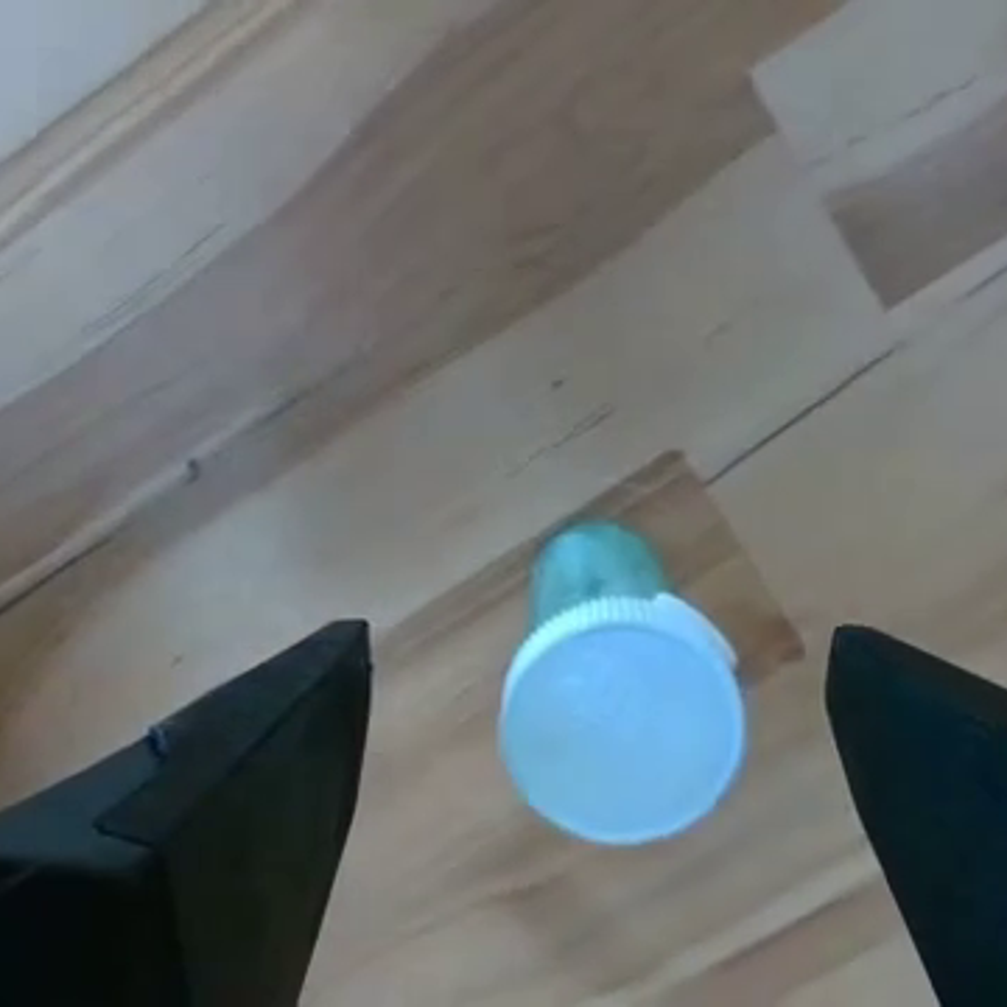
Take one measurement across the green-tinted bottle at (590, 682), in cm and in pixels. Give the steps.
Real size ≈ 2.5 cm
Edges: (504, 682), (739, 682)
Size in pixels = 739 - 504 = 235 px
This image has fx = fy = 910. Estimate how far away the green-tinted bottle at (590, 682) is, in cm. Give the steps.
Depth = focal length × real size / size in pixels = 910 × 2.5 / 235 = 9.7 cm
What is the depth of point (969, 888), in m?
0.081
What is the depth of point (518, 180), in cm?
14.6
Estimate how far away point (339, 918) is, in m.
0.172
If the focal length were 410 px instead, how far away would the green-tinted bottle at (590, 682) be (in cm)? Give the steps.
Depth = focal length × real size / size in pixels = 410 × 2.5 / 235 = 4.4 cm
